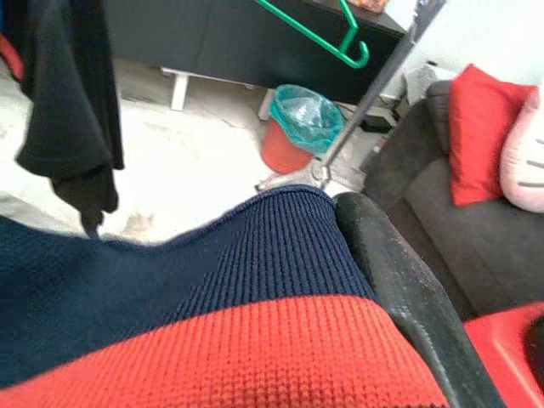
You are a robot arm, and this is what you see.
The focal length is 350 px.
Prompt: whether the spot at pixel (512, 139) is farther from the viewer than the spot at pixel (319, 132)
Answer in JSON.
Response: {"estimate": false}

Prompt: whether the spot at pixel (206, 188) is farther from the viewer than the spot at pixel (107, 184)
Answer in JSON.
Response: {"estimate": true}

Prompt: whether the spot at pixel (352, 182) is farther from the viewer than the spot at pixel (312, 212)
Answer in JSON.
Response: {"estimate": true}

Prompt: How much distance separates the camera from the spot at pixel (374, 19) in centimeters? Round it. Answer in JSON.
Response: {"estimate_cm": 126}

